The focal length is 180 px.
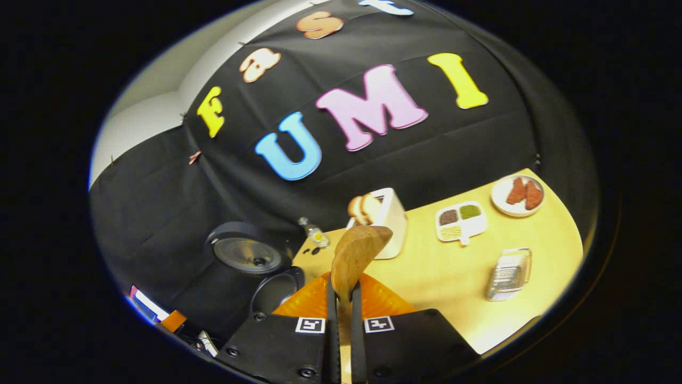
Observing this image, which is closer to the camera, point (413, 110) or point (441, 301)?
point (441, 301)

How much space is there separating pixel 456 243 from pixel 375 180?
46.5 cm

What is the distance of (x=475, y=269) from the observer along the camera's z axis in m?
0.29

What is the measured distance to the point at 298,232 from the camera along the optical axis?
102.2 centimetres

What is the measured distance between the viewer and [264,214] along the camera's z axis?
0.96 meters

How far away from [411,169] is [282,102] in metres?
0.68

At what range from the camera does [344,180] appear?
0.80 metres

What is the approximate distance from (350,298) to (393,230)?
418mm

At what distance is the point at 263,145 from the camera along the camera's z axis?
0.79m

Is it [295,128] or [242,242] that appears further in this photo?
[295,128]

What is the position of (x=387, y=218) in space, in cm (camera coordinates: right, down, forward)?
(12.9, 7.5, 47.7)

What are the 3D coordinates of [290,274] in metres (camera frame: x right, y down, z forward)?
(-0.156, 0.268, 0.445)

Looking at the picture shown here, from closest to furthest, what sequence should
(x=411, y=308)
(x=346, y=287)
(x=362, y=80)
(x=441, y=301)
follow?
(x=411, y=308) → (x=346, y=287) → (x=441, y=301) → (x=362, y=80)

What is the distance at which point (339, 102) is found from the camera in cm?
60.6

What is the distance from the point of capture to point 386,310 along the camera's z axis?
0.07 meters

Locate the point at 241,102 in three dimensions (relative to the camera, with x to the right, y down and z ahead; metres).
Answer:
(-0.541, -0.572, 0.668)

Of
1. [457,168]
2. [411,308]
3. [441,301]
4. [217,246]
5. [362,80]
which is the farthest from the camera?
[457,168]

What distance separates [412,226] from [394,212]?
0.13 m

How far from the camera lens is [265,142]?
2.549 feet

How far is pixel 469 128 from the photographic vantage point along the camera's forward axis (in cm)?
50.8

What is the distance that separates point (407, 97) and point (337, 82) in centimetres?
29.0

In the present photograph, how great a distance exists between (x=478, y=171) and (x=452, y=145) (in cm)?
19.2

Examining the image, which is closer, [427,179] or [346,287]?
[346,287]
